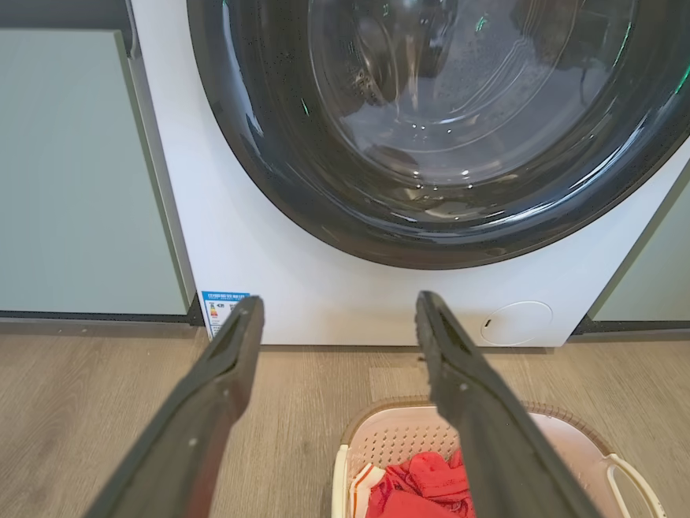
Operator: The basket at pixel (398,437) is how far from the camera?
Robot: 46.2 cm
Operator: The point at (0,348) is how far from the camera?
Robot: 62.7 cm
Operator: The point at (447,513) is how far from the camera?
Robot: 41.8 cm
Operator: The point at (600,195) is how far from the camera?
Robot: 41.2 cm
